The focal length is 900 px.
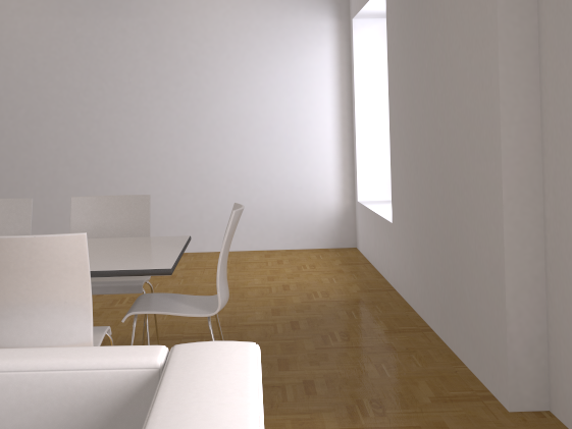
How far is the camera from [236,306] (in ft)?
22.2

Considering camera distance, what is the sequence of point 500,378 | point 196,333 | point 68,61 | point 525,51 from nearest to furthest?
1. point 525,51
2. point 500,378
3. point 196,333
4. point 68,61

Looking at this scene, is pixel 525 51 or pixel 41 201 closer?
pixel 525 51

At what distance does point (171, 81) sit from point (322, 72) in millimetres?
1638

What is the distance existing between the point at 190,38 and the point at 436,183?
487 centimetres

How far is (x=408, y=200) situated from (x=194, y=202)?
148 inches

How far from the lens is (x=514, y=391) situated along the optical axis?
13.7ft

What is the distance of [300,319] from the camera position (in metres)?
6.25

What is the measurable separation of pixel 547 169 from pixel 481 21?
31.3 inches

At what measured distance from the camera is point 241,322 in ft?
20.3

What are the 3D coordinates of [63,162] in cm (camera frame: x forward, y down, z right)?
(970, -56, -240)

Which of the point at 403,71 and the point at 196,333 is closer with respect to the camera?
the point at 196,333

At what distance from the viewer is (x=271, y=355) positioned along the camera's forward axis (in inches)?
208

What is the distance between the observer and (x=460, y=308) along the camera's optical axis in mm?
5038

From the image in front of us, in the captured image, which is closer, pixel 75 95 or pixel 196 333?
pixel 196 333

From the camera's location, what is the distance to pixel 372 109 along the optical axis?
955 centimetres

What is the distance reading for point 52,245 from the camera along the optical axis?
11.0 ft

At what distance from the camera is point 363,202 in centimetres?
946

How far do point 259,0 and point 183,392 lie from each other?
8.50 metres

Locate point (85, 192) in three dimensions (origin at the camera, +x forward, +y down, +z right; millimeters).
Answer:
(9735, -243, -2170)

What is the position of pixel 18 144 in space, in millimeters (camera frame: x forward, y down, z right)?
(9660, -757, -2883)

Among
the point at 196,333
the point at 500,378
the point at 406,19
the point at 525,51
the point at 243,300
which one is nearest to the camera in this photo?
the point at 525,51

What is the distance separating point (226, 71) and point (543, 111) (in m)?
6.04
